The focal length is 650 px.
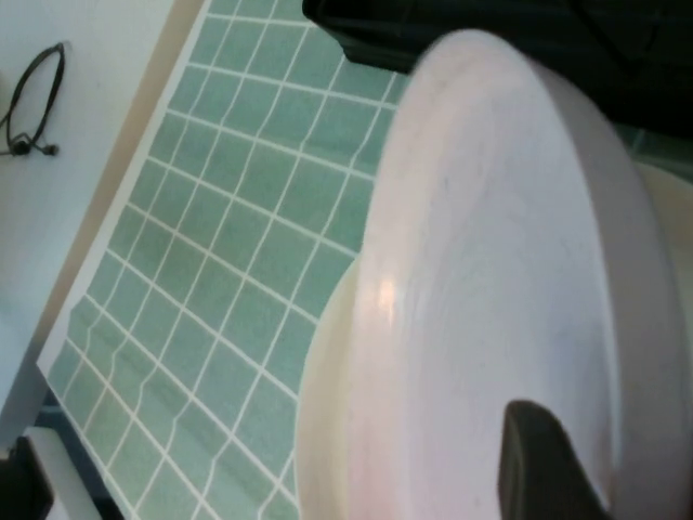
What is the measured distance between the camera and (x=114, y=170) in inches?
22.41

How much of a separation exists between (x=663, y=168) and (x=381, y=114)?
0.156 meters

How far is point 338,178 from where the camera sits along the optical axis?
0.369 metres

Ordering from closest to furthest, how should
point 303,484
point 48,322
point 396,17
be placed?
point 303,484, point 396,17, point 48,322

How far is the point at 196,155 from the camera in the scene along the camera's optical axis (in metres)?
0.477

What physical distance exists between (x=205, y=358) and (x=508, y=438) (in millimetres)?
322

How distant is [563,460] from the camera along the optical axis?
3.57 inches

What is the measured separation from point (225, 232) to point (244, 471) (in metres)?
0.154

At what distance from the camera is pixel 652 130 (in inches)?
10.02

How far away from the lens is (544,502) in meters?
0.081

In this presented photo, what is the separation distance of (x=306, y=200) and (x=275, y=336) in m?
0.081

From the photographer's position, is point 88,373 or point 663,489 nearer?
point 663,489

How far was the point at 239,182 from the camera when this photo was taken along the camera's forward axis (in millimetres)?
432

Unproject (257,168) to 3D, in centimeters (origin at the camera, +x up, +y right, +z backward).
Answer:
(6.4, -5.2, -42.3)

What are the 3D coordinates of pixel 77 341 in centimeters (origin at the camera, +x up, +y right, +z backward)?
(-5.9, -20.7, -52.3)

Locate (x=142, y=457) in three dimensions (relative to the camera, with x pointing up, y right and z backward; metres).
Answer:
(-0.121, -0.125, -0.420)

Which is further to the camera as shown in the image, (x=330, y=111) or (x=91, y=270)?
(x=91, y=270)

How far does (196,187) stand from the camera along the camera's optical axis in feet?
1.526

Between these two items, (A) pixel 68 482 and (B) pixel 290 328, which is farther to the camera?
(A) pixel 68 482

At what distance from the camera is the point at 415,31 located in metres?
0.311

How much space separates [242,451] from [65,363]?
23.6 cm

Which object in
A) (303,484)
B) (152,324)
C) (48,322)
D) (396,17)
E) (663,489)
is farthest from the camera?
(48,322)

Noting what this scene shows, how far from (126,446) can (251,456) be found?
12.6 centimetres
